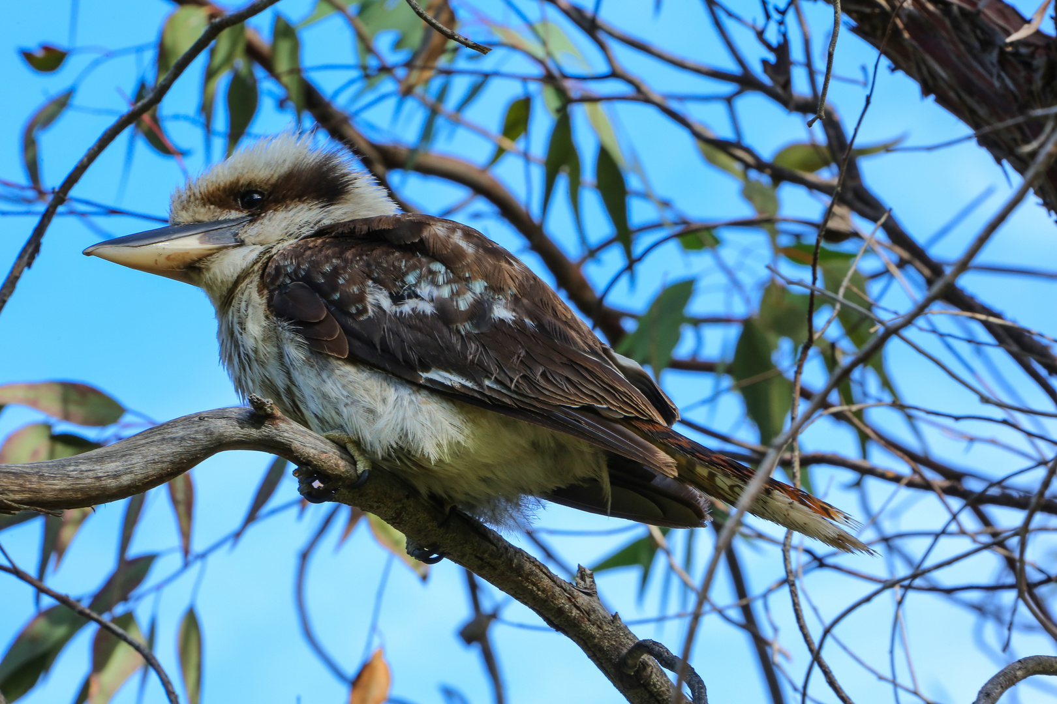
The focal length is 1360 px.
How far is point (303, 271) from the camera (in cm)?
61.4
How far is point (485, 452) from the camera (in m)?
0.576
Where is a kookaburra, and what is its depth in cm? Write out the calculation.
Location: (434, 352)
Opposite edges: (175, 209), (862, 547)
Apparent span = √((862 − 175)² + (547 − 209)²) = 766 px
True span ≈ 34.0 cm
Depth = focal length × true span / apparent span = 1360 × 34.0 / 766 = 60.4 cm
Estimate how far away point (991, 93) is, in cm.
65.7
